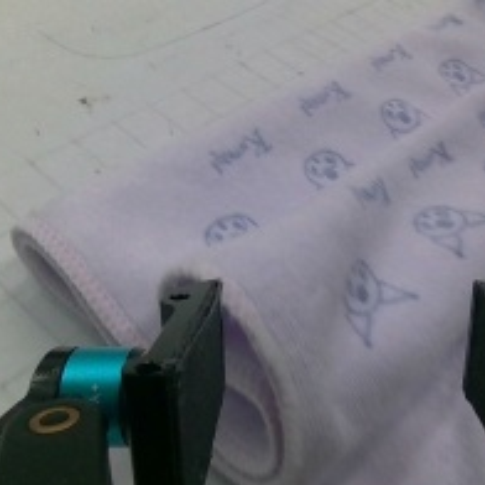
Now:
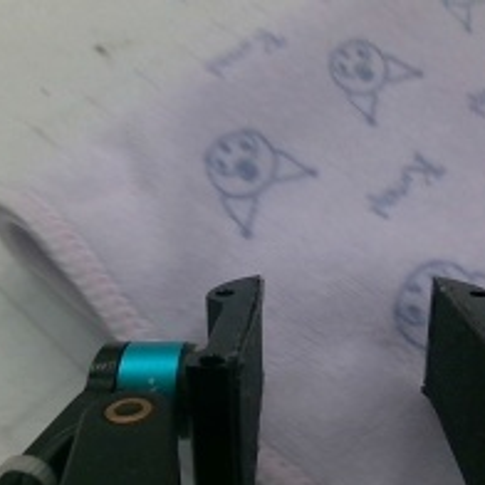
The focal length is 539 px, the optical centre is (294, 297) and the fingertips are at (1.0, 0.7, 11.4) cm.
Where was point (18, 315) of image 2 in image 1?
[13, 303]
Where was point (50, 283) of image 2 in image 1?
[45, 281]
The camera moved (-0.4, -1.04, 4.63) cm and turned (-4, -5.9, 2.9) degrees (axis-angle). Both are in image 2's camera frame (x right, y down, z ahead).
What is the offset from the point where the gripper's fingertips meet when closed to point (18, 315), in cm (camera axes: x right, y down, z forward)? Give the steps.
Match in image 1: (13, 303)
Lens distortion: small
Corrected for the turn = (13, 303) rotated by (4, 5.9, -2.9) degrees = (80, 278)
Shift in x = 80 - 18 = 62 px
Pixels from centre = 80 - 294 = -214 px
Depth = (focal length * move right - pixels from centre * move ahead) / shift = (539 * (-0.4) - (-214) * 4.63) / 62 = (-215.6 - (-990.82)) / 62 = 775.22 / 62 = 12.5 cm
Right of the camera = (x - centre x) * depth / focal length = (18 - 294) * 12.5 / 539 = -6.4 cm
Down from the camera = (y - centre y) * depth / focal length = (315 - 297) * 12.5 / 539 = 0.4 cm
From the fingertips = (right, down, depth) - fingertips = (-6.4, 0.4, 12.5) - (1.0, 0.7, 11.4) = (-7.4, -0.3, 1.1) cm
If I closed now, would that point be between the fingertips? no
